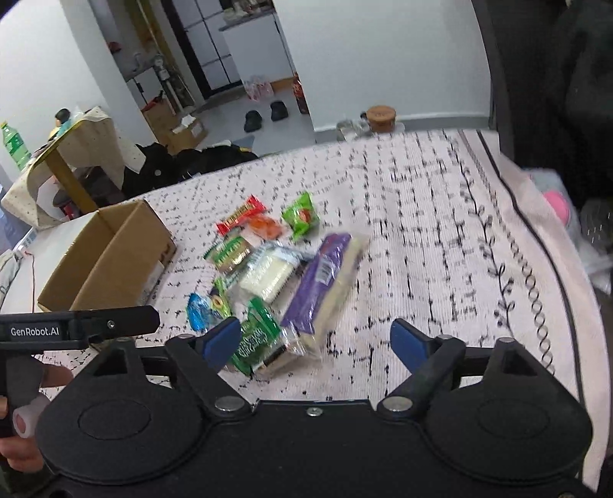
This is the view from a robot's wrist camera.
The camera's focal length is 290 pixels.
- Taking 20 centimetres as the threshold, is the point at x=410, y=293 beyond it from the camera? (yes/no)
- yes
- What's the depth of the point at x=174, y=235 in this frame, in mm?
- Close to 444 millimetres.
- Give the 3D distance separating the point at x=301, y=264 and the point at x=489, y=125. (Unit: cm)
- Roughly 143.4 centimetres in a straight line.
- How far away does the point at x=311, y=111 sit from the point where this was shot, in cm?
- It's 131.1 centimetres away.
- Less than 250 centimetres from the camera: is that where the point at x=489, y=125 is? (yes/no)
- yes
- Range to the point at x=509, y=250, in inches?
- Estimated at 9.0 inches.
